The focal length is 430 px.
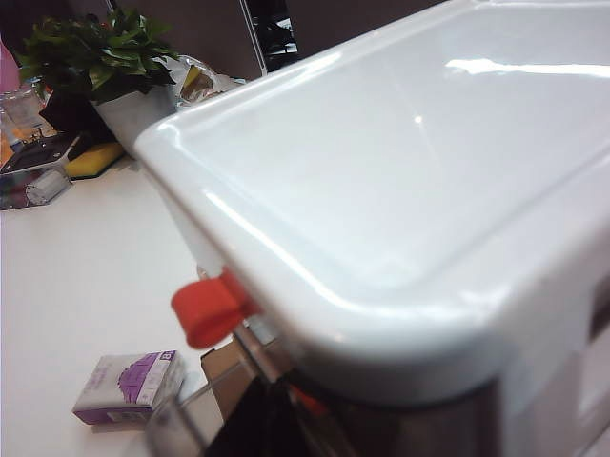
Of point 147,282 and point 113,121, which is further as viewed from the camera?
point 113,121

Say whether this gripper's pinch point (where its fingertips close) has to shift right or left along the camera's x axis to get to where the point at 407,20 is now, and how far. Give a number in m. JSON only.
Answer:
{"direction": "right", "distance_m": 0.049}

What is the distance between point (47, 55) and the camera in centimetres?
75.5

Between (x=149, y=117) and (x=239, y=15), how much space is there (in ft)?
1.278

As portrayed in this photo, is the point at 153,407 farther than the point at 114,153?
No

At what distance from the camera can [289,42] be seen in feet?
4.454

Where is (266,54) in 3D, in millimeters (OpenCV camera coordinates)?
(-119, -465, 1172)

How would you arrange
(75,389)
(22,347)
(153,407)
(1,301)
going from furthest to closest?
(1,301) > (22,347) > (75,389) > (153,407)

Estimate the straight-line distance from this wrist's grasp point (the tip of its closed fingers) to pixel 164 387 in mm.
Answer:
287

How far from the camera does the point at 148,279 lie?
523 millimetres

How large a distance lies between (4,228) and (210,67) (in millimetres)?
754

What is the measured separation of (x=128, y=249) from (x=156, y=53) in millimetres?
380

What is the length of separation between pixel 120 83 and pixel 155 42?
0.098 metres

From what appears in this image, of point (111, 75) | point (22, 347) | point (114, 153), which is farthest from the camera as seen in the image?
point (114, 153)

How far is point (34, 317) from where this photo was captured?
515 millimetres

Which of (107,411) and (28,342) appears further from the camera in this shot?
(28,342)

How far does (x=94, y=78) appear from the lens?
2.361ft

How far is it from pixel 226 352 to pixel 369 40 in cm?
19.6

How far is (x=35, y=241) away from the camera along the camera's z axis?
0.689m

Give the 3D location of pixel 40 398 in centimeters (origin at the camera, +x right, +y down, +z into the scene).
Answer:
(-25.1, 15.9, 40.3)

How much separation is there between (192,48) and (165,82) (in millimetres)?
611

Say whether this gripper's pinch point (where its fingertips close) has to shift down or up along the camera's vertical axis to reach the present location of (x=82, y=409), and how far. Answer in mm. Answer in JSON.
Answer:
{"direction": "down", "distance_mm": 108}

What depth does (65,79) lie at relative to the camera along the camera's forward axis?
0.756 meters

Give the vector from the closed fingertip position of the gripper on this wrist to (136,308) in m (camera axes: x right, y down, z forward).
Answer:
(-0.183, 0.054, 0.386)

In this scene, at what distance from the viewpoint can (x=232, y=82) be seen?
1.170m

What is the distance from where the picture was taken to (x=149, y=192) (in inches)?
29.11

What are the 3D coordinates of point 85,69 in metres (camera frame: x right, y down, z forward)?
(-0.383, -0.269, 0.740)
